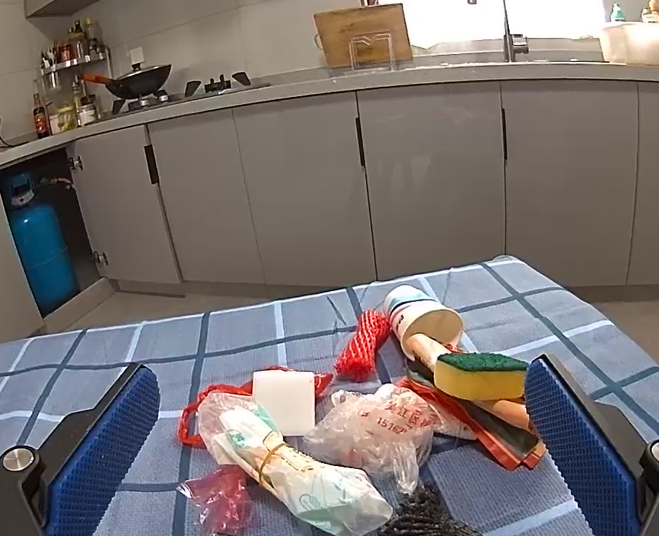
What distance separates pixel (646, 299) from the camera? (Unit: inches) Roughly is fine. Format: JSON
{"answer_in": 49}
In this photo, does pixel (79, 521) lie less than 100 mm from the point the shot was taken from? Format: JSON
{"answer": true}
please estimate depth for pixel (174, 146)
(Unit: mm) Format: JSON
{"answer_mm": 1527}
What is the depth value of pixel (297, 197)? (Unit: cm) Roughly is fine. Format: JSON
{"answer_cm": 147}
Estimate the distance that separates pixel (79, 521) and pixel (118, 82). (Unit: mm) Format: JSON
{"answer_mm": 1972}
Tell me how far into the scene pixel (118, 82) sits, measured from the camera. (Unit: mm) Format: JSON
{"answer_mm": 1644}
